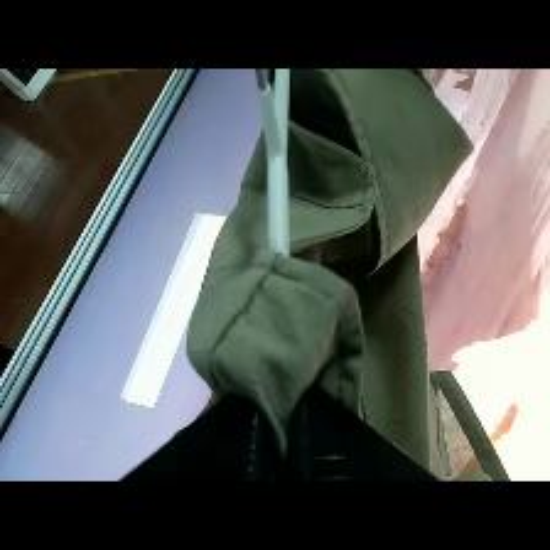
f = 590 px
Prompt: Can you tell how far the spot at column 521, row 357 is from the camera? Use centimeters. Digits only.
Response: 61.0

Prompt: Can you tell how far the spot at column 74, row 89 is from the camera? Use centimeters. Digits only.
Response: 326.8

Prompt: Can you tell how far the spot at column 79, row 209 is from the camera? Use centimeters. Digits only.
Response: 259.1

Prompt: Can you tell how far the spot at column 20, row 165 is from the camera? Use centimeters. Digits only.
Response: 307.8

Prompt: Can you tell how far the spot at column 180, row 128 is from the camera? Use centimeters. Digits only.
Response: 112.9

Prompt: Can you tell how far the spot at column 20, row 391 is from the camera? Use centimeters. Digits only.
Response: 94.1

